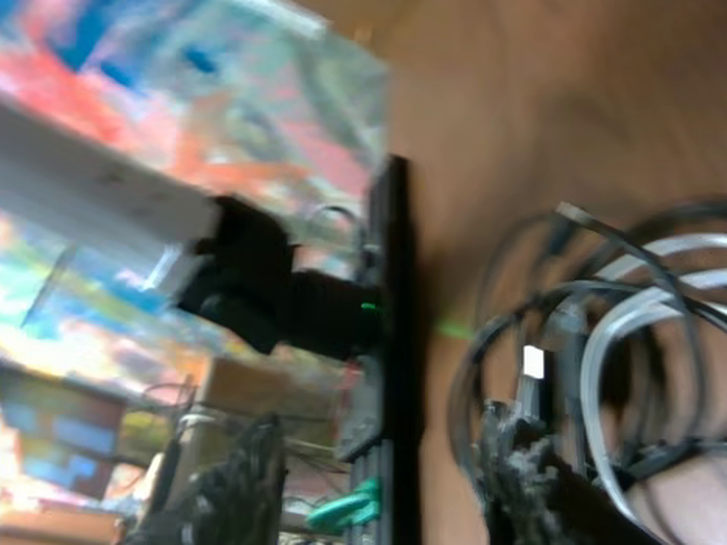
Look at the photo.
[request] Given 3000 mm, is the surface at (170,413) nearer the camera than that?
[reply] Yes.
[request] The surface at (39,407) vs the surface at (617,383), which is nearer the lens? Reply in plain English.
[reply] It looks like the surface at (617,383) is nearer.
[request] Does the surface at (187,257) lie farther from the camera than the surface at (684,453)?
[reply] Yes.
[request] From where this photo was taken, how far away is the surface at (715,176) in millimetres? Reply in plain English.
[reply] It's about 189 mm away.
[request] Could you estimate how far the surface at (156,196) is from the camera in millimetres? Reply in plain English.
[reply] Roughly 314 mm from the viewpoint.
